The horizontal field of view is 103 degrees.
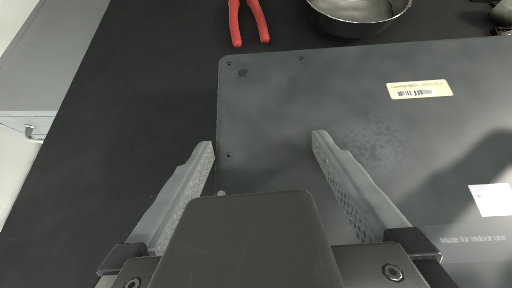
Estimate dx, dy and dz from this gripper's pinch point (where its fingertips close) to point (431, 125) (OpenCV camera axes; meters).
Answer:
(0.144, -0.016, 0.005)

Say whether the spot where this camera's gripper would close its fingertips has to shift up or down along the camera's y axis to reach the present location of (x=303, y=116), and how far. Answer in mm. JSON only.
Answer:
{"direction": "up", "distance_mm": 25}

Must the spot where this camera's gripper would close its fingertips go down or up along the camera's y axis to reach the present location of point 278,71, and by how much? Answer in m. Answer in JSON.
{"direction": "up", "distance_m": 0.073}

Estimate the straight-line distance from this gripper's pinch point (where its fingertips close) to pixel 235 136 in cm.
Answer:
2.5

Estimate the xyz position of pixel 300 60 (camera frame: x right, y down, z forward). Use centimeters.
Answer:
(4.6, -8.6, 21.0)

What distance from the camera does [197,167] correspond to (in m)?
0.131

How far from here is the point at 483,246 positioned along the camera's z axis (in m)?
0.136

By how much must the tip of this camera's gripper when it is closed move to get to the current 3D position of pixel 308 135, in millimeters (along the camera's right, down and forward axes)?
(40, -8, 6)

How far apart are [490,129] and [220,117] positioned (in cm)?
22.7

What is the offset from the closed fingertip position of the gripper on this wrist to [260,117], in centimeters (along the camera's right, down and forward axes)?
(-0.1, -2.5, 1.5)

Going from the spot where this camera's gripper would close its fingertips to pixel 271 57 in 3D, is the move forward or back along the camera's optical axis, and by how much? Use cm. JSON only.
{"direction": "forward", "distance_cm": 4.3}

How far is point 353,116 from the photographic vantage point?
0.590ft

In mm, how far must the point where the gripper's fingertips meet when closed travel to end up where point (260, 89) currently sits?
60

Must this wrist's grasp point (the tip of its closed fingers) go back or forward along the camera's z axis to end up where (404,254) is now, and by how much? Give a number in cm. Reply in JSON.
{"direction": "back", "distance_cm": 11.5}

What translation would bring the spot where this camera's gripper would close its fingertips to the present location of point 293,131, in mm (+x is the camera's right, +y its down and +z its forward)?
(28, -12, 8)

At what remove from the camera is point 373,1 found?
313 millimetres

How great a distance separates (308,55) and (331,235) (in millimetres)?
169

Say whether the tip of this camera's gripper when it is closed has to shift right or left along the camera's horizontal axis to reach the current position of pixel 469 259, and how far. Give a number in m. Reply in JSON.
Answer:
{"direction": "right", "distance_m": 0.135}

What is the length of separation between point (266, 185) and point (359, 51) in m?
0.168

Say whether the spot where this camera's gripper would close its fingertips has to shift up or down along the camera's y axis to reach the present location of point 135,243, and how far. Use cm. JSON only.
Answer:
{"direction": "down", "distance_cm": 3.7}
